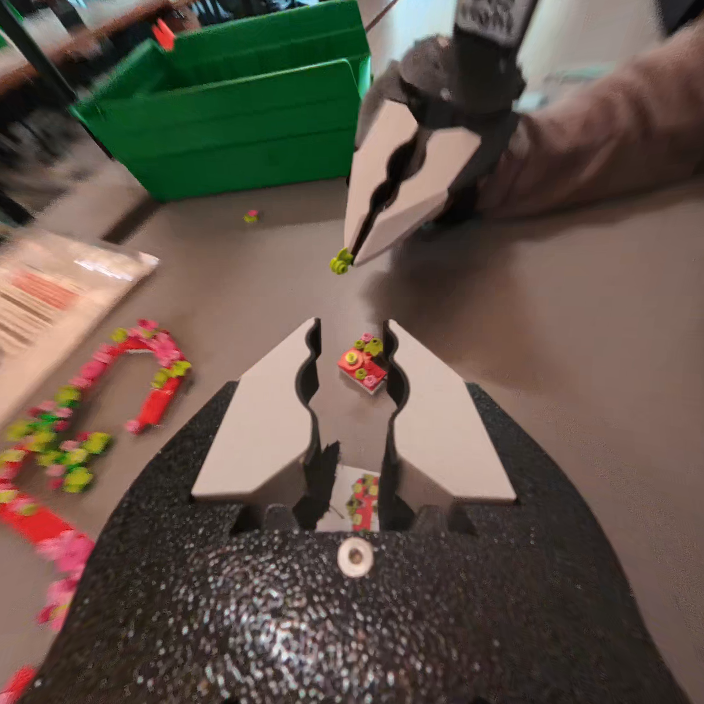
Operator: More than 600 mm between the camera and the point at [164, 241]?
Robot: No.
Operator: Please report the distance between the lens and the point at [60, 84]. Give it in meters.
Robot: ~0.398 m.
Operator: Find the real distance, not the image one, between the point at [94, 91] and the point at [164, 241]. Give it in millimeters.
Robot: ~164 mm.
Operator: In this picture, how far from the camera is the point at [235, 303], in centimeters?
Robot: ~26.7 cm.
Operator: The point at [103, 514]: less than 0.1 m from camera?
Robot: No.
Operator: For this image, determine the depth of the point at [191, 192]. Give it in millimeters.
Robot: ~367 mm.
